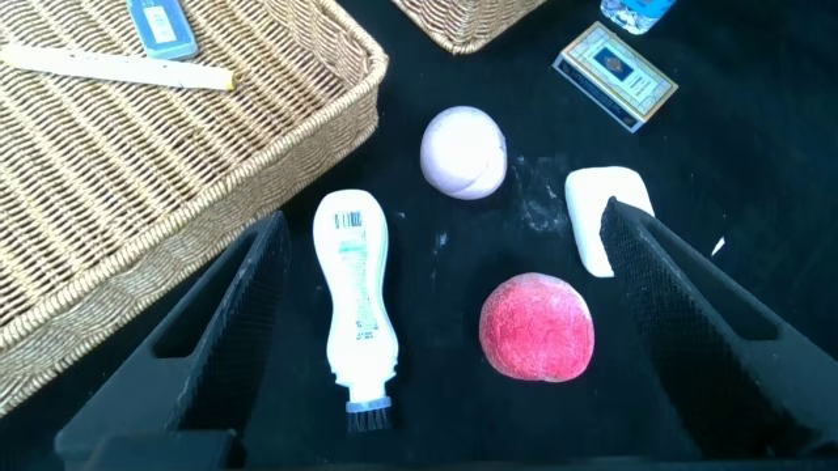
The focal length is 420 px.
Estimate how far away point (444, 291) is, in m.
0.30
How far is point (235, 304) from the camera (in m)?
0.08
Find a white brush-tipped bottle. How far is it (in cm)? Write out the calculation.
Pixel: (350, 223)
Endpoints: (345, 190), (373, 429)
Apparent span = sqrt((373 - 345)^2 + (429 - 190)^2) = 241 px
True span ≈ 14.7 cm
Depth = focal length * true span / apparent span = 420 * 14.7 / 241 = 25.6 cm
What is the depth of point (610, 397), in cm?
29.2
